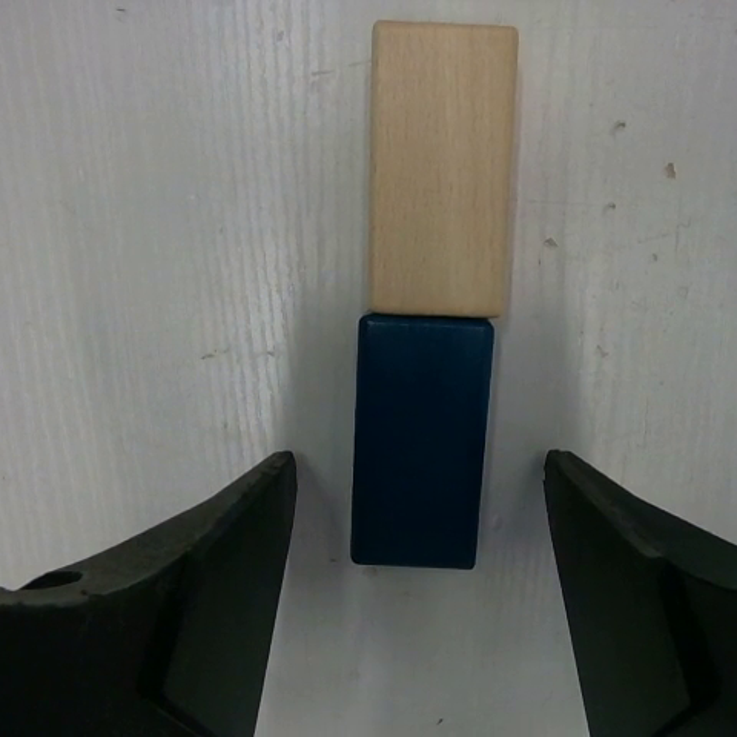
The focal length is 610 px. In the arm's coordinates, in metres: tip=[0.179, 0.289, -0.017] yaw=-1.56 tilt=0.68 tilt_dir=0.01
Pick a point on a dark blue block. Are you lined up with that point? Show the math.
Dark blue block: pixel (423, 444)
Where the gripper would land if it went straight down: (424, 450)
Error right in the image ≈ 0.000 m
Error up in the image ≈ 0.005 m
Image right, in the arm's axes = (cos(yaw), sin(yaw)) = (cos(-1.56), sin(-1.56)) = (0.011, -1.000)
Image up, in the arm's axes = (-sin(yaw), cos(yaw)) = (1.000, 0.011)
Move = error right · image right + error up · image up = 0.000 · (0.011, -1.000) + 0.005 · (1.000, 0.011) = (0.005, 0.000) m
Goal = tip + move = (0.179, 0.289) + (0.005, 0.000) = (0.184, 0.289) m
Distance to move = √(0.005² + 0.000²) = 0.005 m
Lined up (within 0.02 m)? 0.005 < 0.02, so yes
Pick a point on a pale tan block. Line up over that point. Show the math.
Pale tan block: pixel (441, 168)
Where the gripper would land if it went straight down: (424, 450)
Error right in the image ≈ 0.005 m
Error up in the image ≈ 0.065 m
Image right, in the arm's axes = (cos(yaw), sin(yaw)) = (cos(-1.56), sin(-1.56)) = (0.011, -1.000)
Image up, in the arm's axes = (-sin(yaw), cos(yaw)) = (1.000, 0.011)
Move = error right · image right + error up · image up = 0.005 · (0.011, -1.000) + 0.065 · (1.000, 0.011) = (0.065, -0.004) m
Goal = tip + move = (0.179, 0.289) + (0.065, -0.004) = (0.244, 0.285) m
Distance to move = √(0.065² + (-0.004)²) = 0.065 m
Already lined up (within 0.02 m)? 0.065 ≥ 0.02, so no
